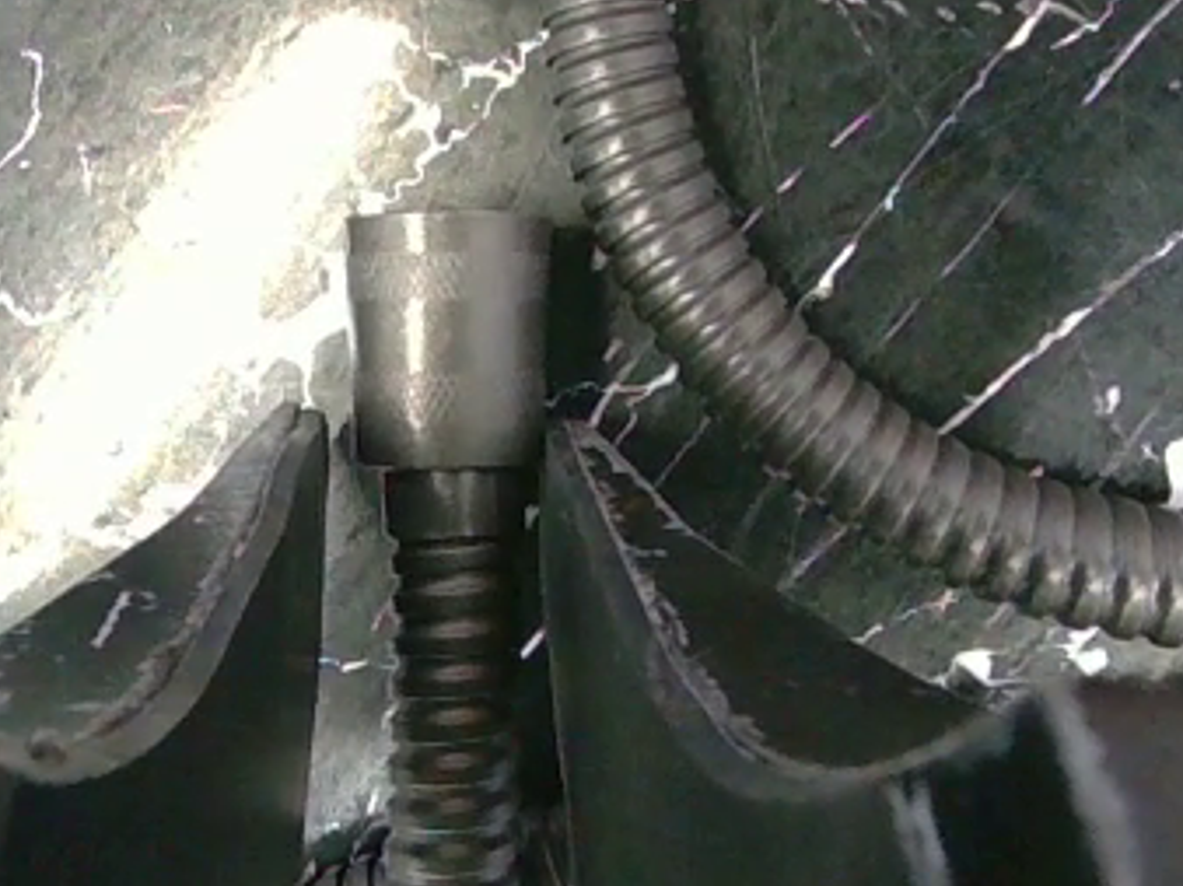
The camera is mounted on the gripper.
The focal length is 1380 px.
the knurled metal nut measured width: 0.8 inches
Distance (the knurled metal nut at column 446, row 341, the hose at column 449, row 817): 2.0 inches
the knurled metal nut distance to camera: 5.4 inches
